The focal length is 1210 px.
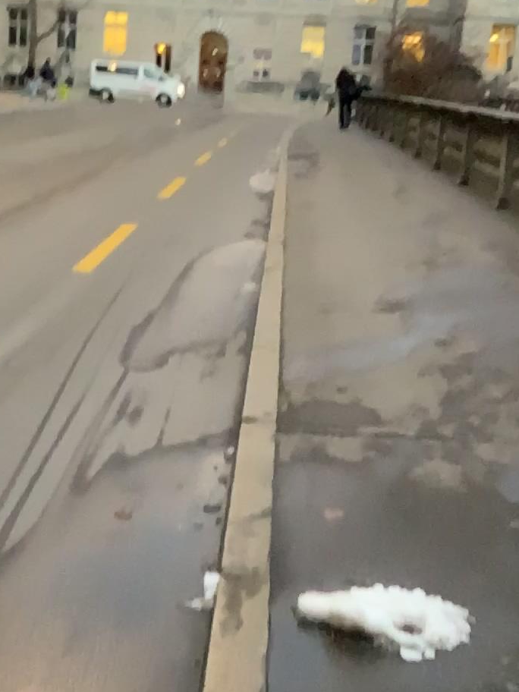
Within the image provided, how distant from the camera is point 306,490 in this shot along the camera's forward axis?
439 centimetres

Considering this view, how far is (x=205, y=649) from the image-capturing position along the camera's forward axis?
10.6 feet

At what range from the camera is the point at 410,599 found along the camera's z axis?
3.48 m

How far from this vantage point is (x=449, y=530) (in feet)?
13.2

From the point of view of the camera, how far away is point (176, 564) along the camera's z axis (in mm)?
3868

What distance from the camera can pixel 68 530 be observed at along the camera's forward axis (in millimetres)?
4095
